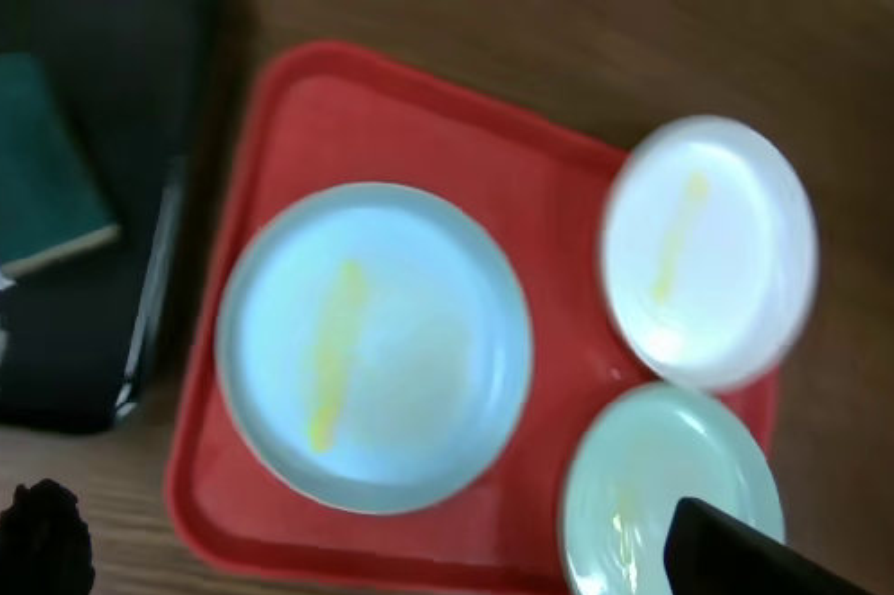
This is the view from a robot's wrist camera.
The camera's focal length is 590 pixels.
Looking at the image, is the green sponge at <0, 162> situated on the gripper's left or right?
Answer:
Horizontally, the green sponge at <0, 162> is offset from the gripper to the left.
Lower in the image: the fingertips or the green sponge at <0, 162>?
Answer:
In the image, the fingertips appear lower than the green sponge at <0, 162>.
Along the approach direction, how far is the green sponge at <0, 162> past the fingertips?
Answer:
The axial distance from the jaws to the green sponge at <0, 162> is 20 centimeters.
